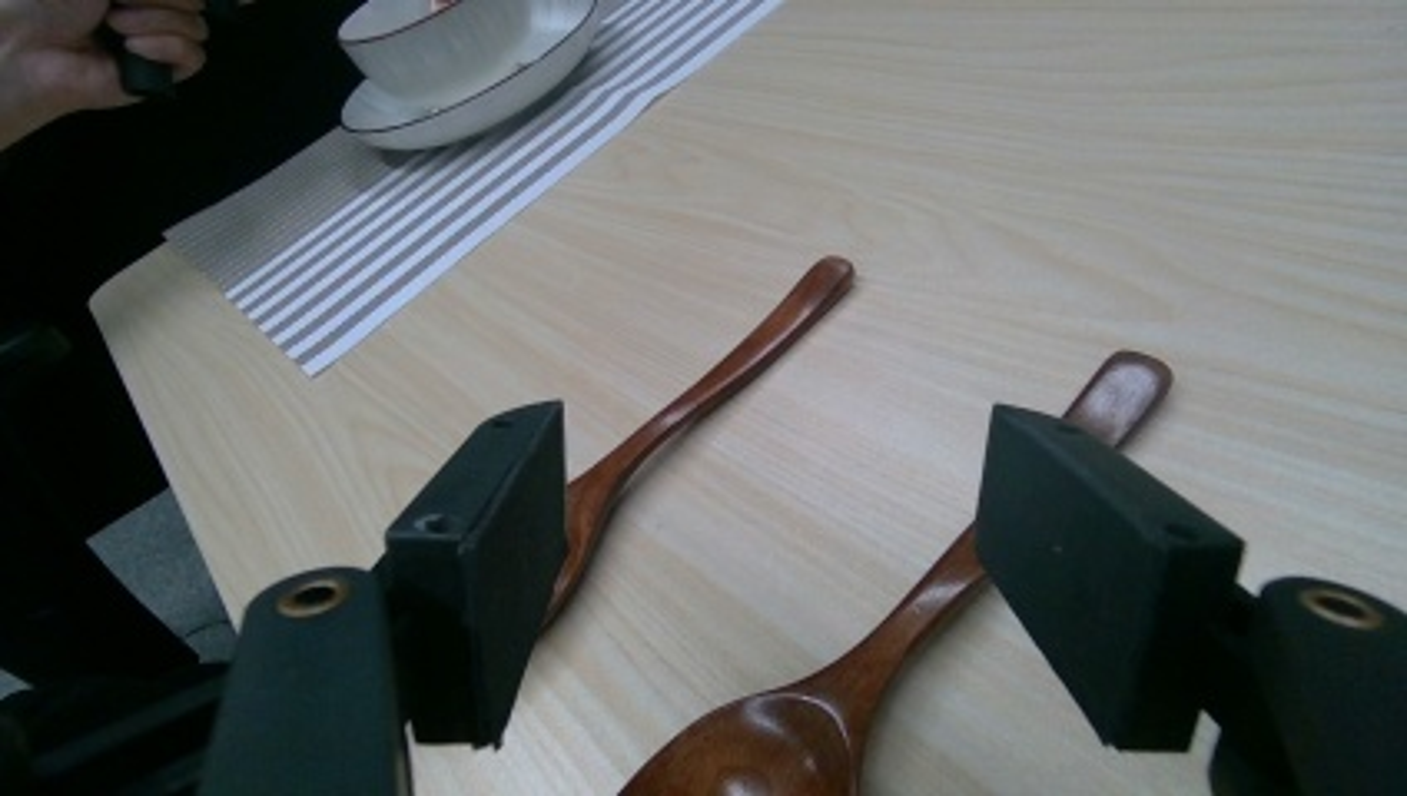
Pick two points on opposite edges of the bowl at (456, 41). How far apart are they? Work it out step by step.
Actual span ≈ 9.2 cm
Edges: (346, 51), (512, 51)
Apparent span = 512 - 346 = 166 px
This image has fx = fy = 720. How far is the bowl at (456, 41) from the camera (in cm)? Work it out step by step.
Distance = focal length × actual span / apparent span = 720 × 9.2 / 166 = 39.9 cm
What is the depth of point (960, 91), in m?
0.300
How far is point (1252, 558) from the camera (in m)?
0.147
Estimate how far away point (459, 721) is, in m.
0.072
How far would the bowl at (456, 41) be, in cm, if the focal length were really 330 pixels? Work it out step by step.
Distance = focal length × actual span / apparent span = 330 × 9.2 / 166 = 18.3 cm
